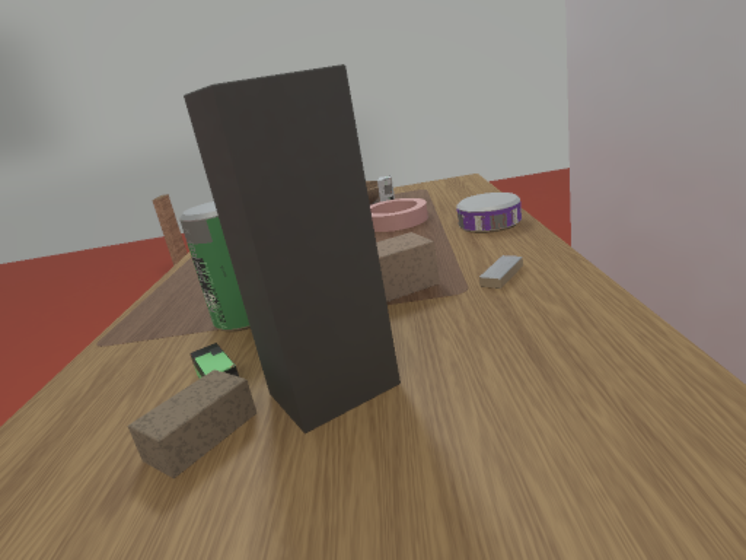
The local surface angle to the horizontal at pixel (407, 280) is 90°.
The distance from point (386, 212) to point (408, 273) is 33 cm.
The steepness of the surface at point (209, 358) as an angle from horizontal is 0°.
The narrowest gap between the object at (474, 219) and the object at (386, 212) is 7 cm.
